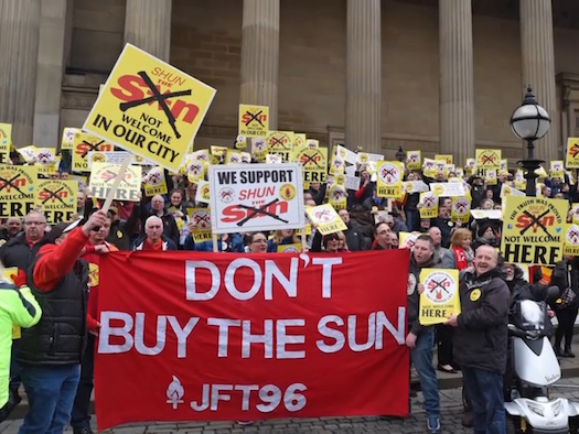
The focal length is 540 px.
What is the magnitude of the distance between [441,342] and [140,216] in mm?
5019

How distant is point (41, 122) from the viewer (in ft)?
60.1

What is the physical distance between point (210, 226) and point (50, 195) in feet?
8.12

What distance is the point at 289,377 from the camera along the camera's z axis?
542 centimetres

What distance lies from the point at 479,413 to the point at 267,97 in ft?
43.4

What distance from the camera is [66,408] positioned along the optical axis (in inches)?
178

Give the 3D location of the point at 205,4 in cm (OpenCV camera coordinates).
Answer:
(-340, -864, 2227)

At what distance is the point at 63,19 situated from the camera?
18.6 m

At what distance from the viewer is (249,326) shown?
5.42 meters

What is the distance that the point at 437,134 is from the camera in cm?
2451

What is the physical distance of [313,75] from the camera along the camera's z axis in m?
23.3

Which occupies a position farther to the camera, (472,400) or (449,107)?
(449,107)

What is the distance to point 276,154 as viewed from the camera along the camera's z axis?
13.0 meters

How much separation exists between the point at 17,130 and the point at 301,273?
1293 cm

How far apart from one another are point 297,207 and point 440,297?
6.70ft

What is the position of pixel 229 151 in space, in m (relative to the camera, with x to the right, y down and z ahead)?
(-1.40, -1.56, 12.94)

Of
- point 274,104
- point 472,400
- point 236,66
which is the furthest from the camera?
point 236,66

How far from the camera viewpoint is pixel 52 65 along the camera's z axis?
18628 millimetres

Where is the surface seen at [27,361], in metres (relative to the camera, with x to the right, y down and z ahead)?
(-1.96, 1.09, 4.16)

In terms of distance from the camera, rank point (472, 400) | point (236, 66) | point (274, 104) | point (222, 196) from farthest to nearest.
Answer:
point (236, 66)
point (274, 104)
point (222, 196)
point (472, 400)

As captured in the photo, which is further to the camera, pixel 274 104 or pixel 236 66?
pixel 236 66

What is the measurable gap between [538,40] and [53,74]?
679 inches

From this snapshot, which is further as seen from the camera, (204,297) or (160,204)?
(160,204)
